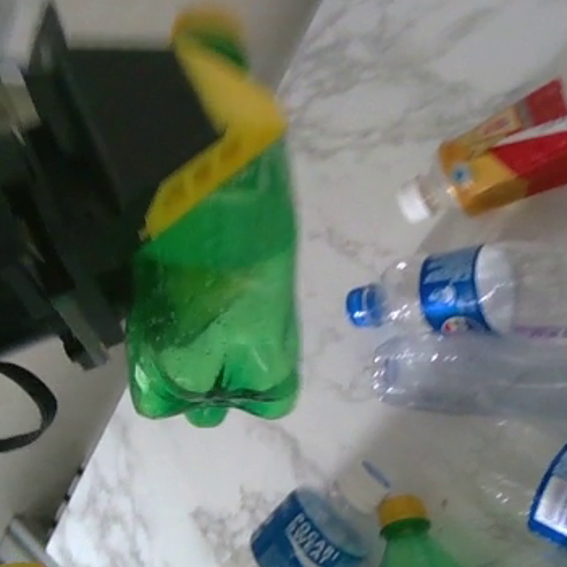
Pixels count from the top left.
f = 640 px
[request] Longest visible extent of the green bottle near <212, 343>? Measure in cm. Round it. Answer in a sentence.
[reply] That's around 8 centimeters.
[request] how wide would u say the green bottle near <212, 343> is
Measure in cm. Round it. Tell me briefly.
[reply] Maybe 5 centimeters.
